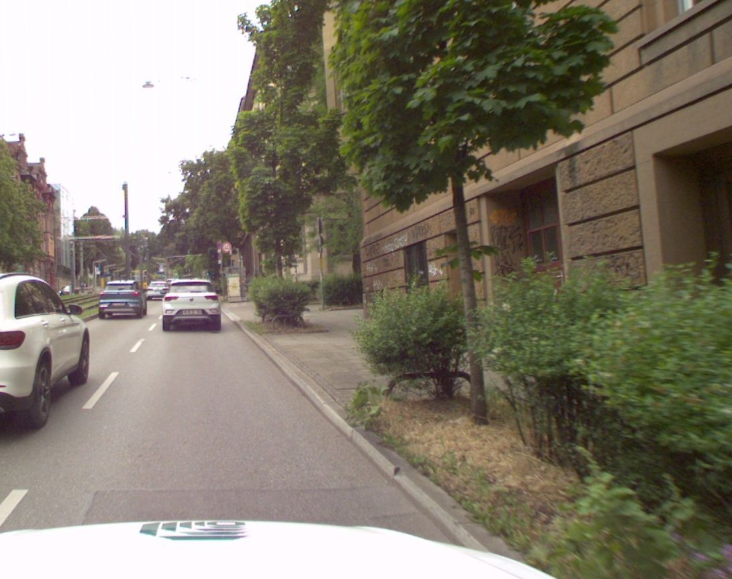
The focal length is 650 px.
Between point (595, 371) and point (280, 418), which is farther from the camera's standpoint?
point (280, 418)

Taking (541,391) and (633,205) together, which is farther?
(633,205)

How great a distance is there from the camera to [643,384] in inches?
118

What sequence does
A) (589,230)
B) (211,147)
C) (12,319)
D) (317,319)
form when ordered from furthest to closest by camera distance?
(211,147), (317,319), (589,230), (12,319)

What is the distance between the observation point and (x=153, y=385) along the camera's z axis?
8.77 metres

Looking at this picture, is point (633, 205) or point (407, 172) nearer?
point (407, 172)

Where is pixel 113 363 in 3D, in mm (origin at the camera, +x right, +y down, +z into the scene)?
(-4588, 1356, 11036)

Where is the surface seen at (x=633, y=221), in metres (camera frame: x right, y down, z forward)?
(2.84, -0.77, 8.48)

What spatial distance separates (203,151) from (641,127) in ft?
125

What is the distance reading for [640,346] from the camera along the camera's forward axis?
10.6 feet

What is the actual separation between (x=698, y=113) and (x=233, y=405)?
563cm

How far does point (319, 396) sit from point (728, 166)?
4805mm

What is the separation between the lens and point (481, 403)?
5.90 metres

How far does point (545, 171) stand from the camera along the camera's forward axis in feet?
35.8

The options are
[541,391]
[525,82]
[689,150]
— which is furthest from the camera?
[689,150]

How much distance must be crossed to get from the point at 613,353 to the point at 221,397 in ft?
18.5

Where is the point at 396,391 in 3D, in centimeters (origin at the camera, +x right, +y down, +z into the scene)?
(22, 108, 732)

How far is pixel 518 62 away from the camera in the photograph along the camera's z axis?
14.0ft

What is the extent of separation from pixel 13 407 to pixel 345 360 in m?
6.04

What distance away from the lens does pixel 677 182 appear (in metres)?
8.11

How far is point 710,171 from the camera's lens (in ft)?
26.7

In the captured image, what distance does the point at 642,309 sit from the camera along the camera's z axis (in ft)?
11.2

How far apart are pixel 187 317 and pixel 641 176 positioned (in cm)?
1249
